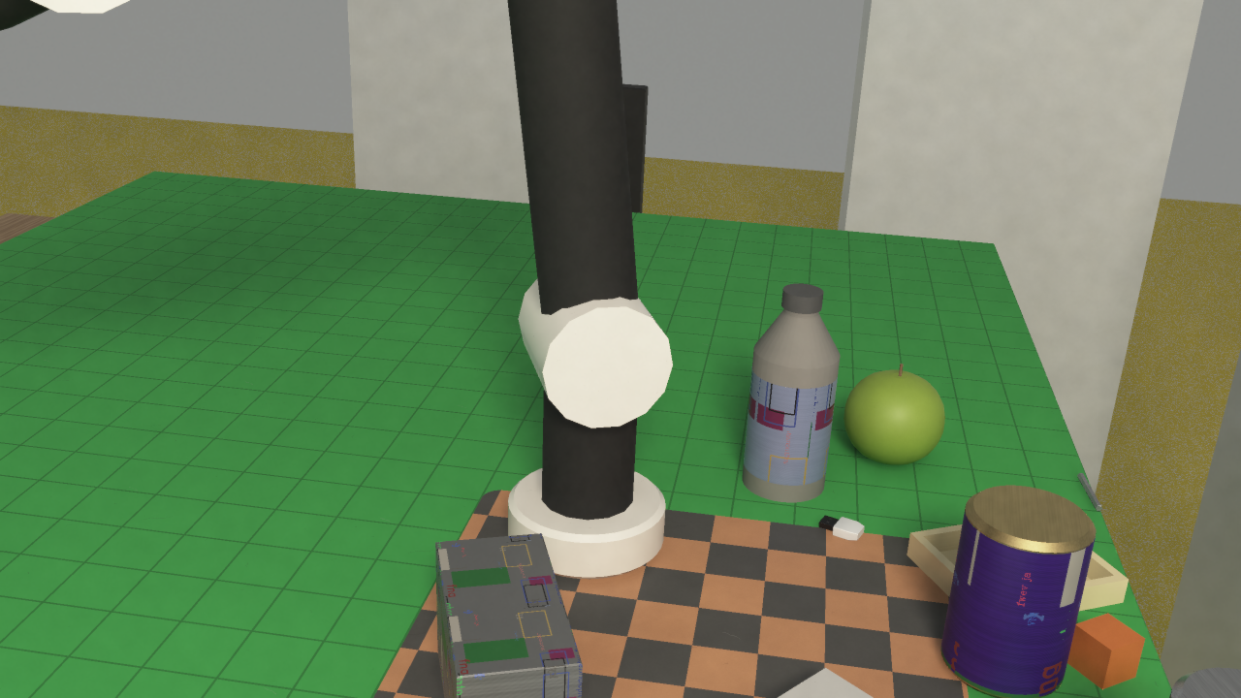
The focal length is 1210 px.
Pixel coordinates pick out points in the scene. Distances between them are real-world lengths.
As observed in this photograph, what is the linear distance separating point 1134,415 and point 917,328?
2.009 meters

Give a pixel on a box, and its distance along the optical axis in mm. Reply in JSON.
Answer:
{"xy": [503, 621], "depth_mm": 646}

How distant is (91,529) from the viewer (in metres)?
0.858

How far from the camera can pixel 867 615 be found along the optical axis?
0.801 metres

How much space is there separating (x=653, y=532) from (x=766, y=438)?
0.440 ft

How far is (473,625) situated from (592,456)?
0.194 meters

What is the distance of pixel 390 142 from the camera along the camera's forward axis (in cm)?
321.0

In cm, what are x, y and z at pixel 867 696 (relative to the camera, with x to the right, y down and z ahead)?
(13.9, 19.5, 68.2)

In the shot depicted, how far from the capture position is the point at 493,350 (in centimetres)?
118.5

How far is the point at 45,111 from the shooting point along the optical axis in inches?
221.40

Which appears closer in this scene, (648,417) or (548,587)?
(548,587)

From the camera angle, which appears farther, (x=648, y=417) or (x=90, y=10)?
(x=648, y=417)

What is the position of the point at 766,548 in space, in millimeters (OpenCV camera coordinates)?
(105, 143, 872)

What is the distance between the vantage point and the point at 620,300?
2.527ft

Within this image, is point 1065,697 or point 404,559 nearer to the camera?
point 1065,697

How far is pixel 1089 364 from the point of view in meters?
2.344

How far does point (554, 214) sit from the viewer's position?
29.44 inches

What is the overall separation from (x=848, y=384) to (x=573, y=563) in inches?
16.74

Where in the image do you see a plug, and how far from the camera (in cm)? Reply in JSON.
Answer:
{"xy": [843, 527], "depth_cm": 88.8}
